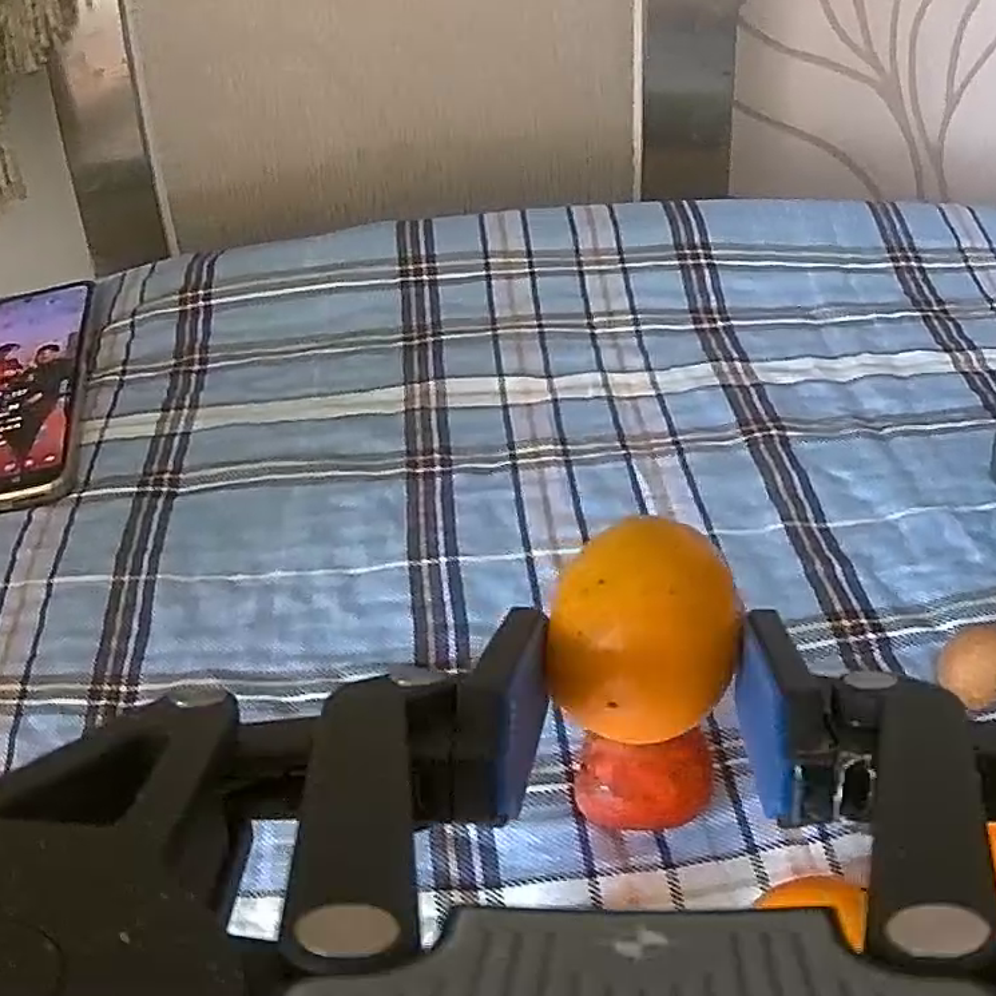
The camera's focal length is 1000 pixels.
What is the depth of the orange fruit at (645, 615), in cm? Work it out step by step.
Actual size ≈ 3.3 cm
Endpoints: (630, 742), (657, 517)
Size in pixels = sqrt((657 - 630)^2 + (742 - 517)^2) = 227 px
Distance = focal length * actual size / size in pixels = 1000 * 3.3 / 227 = 14.5 cm
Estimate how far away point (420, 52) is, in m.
0.516
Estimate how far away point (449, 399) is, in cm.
39.1
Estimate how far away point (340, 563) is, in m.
0.319
